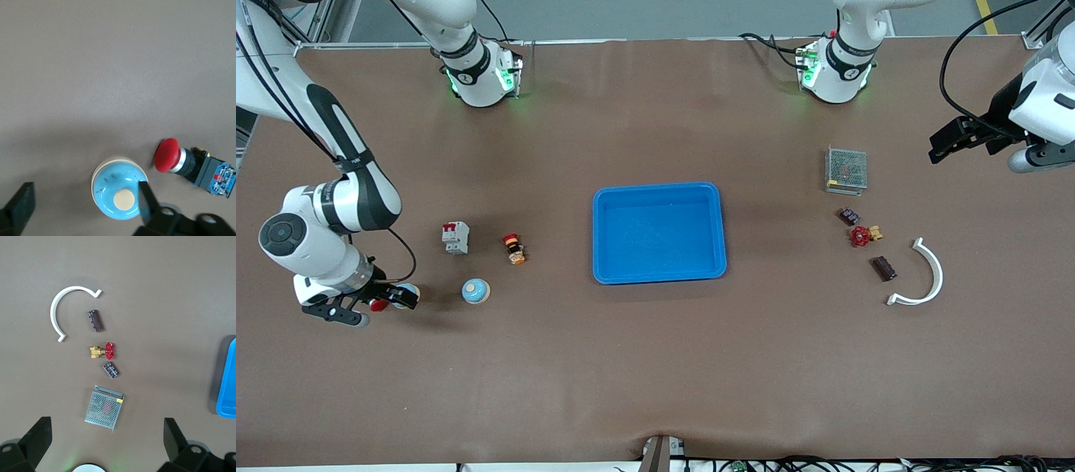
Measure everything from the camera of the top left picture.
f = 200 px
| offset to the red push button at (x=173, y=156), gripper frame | 8.5 cm to the right / 1.6 cm up / 2.9 cm forward |
